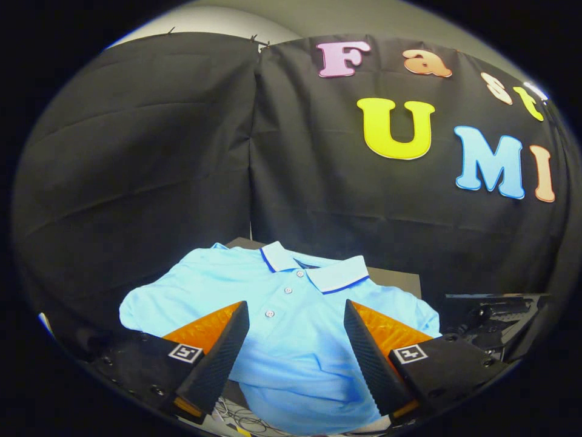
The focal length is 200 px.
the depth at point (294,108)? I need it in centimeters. About 74.1 cm
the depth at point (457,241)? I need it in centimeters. About 58.2 cm
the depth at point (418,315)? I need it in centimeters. About 16.1 cm
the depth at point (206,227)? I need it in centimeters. About 73.8 cm
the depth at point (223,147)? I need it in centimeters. About 72.6 cm
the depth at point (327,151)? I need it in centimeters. About 75.9 cm
